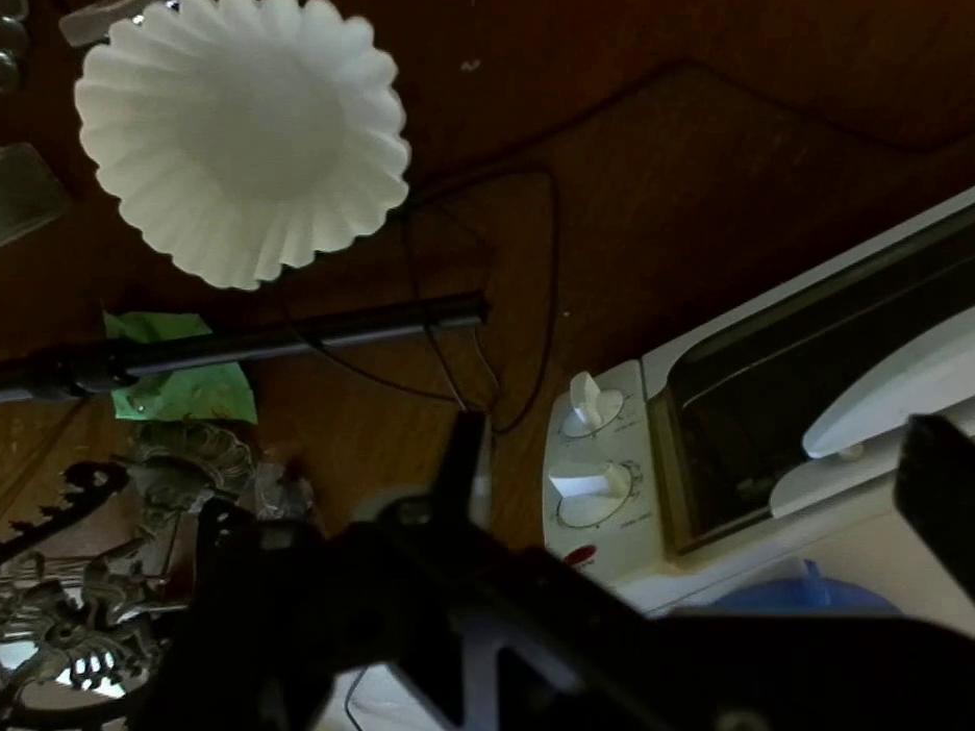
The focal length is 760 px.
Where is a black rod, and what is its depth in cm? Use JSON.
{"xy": [63, 373], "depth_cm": 45.9}
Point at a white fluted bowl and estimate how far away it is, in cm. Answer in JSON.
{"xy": [238, 104], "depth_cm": 41.5}
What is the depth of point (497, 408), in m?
0.512
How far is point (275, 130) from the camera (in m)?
0.424
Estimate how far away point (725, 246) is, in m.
0.456
